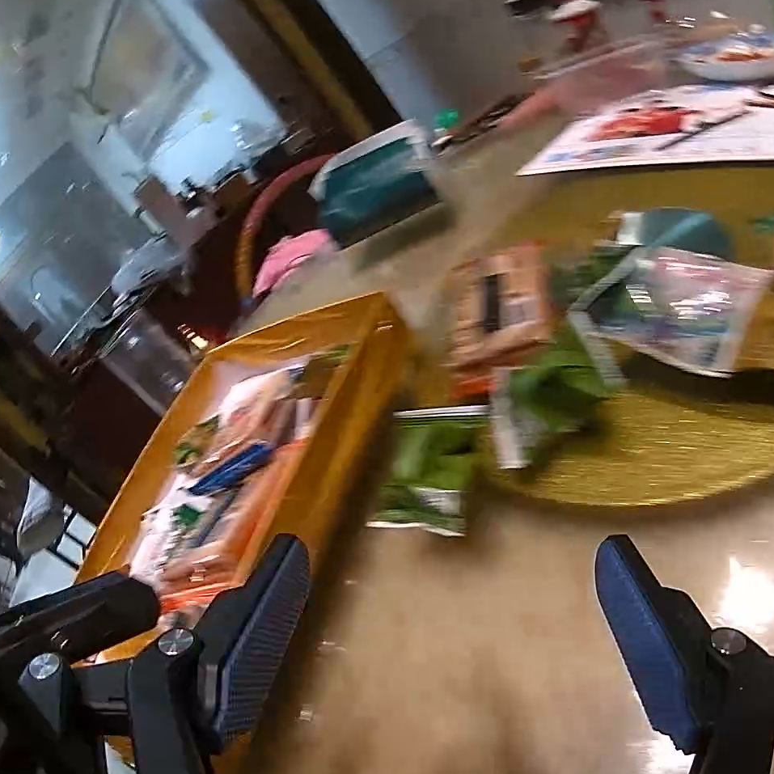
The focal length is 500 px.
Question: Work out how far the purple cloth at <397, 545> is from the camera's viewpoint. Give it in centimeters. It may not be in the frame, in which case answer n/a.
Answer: n/a

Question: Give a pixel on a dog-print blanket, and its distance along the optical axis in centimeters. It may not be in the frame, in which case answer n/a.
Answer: n/a

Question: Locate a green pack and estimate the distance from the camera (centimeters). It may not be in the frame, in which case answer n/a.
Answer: <430, 474>, 21.5 centimeters

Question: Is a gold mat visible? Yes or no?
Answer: yes

